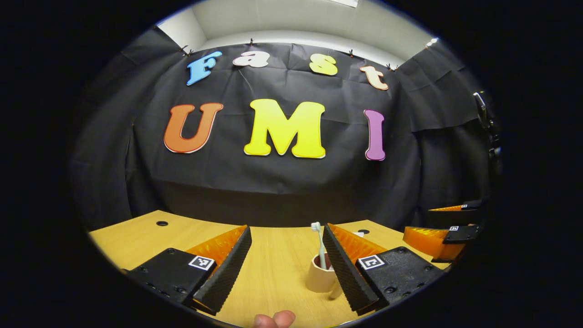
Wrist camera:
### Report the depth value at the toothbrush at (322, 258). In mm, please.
About 211 millimeters.

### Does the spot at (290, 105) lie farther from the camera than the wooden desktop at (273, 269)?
Yes.

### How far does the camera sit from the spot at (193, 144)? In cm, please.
About 52.0 centimeters.

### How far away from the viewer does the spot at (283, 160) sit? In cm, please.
About 58.2 centimeters.

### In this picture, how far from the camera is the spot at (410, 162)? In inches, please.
About 25.4 inches.

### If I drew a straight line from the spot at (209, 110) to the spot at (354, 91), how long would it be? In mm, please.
About 755 millimeters.

